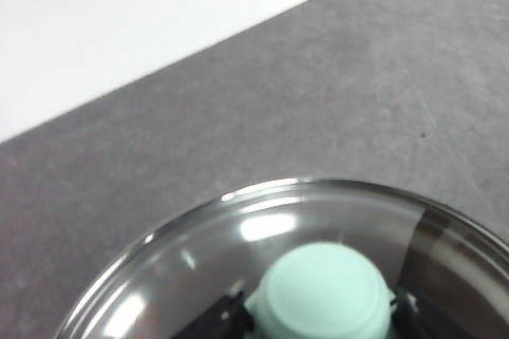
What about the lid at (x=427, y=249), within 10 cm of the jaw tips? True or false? true
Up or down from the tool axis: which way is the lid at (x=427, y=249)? down
